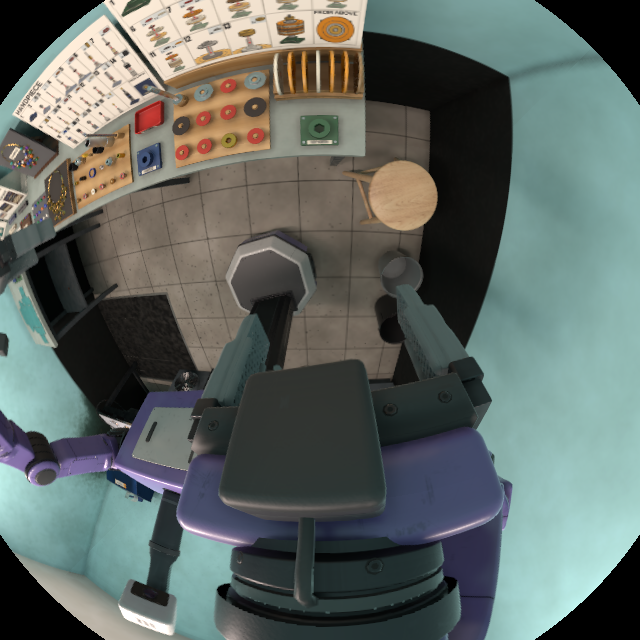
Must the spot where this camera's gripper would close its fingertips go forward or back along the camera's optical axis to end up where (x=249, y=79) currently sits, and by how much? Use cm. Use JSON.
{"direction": "forward", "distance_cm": 12.3}

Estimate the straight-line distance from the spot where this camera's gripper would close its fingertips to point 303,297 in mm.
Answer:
1111

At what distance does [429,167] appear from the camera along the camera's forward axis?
1.03m

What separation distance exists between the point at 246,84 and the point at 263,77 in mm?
39

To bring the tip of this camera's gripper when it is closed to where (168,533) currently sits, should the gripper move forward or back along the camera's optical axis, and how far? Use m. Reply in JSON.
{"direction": "forward", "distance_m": 0.074}

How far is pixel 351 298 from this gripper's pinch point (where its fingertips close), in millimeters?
1407

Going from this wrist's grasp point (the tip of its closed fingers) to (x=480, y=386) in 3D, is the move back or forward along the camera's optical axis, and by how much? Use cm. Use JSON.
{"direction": "back", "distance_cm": 8.8}

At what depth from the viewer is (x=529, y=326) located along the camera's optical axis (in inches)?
19.68

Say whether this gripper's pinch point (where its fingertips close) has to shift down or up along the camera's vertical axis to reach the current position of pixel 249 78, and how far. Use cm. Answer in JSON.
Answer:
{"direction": "up", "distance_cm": 50.5}

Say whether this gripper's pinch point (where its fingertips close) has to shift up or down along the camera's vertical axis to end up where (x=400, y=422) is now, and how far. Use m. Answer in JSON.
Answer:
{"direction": "down", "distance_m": 0.032}

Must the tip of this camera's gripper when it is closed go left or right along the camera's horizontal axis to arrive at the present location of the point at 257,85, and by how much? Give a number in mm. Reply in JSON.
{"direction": "left", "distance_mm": 137}

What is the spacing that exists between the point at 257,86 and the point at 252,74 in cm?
3.8

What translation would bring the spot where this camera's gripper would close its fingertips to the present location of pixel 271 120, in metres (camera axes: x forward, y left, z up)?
(0.205, 0.111, 0.428)

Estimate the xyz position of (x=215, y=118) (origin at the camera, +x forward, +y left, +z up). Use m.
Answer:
(0.342, 0.233, 0.450)

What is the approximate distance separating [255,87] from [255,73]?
4.0 centimetres

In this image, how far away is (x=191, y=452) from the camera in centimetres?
33.3

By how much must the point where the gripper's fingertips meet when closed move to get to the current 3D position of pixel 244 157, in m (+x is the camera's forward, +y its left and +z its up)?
(0.252, 0.174, 0.360)

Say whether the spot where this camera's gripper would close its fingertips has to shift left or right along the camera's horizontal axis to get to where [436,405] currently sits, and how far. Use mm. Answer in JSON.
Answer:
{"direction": "right", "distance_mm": 29}

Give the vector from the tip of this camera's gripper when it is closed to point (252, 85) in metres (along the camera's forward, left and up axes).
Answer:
(0.137, 0.148, 0.493)

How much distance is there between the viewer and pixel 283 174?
110.0 cm
